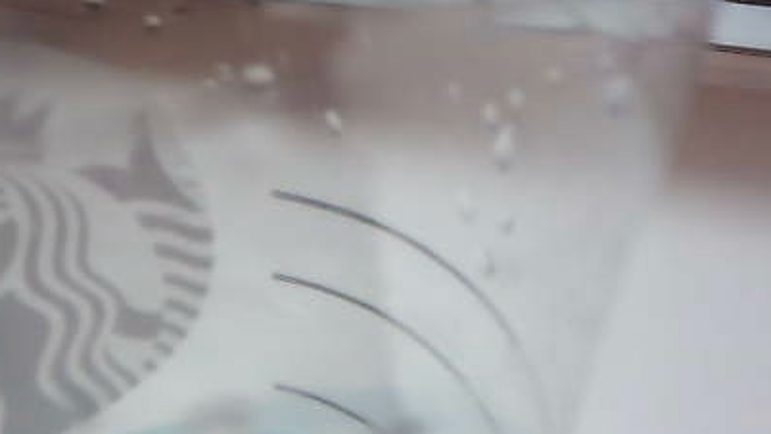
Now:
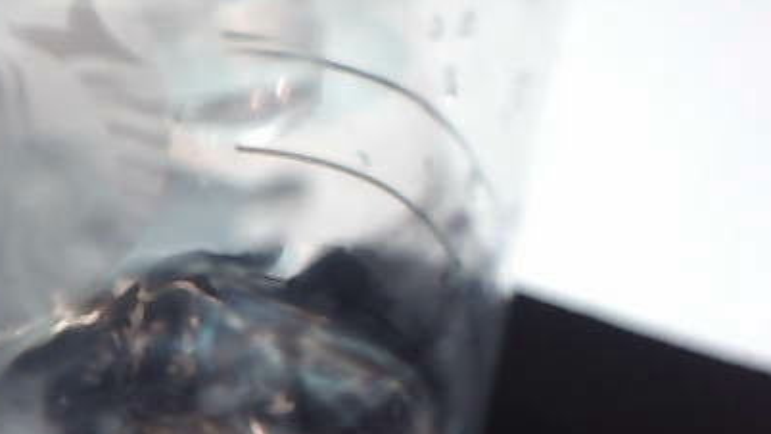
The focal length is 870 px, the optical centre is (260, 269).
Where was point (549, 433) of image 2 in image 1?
out of view
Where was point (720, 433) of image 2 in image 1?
out of view
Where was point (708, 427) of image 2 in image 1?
out of view
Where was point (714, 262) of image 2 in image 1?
out of view
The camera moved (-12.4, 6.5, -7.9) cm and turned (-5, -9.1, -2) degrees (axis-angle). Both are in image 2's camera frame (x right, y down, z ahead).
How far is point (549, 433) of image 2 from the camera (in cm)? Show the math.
In image 1: out of view, so can't triangulate
Depth ≈ 18.7 cm
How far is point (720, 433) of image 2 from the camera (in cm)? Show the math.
In image 1: out of view, so can't triangulate
Depth ≈ 18.2 cm
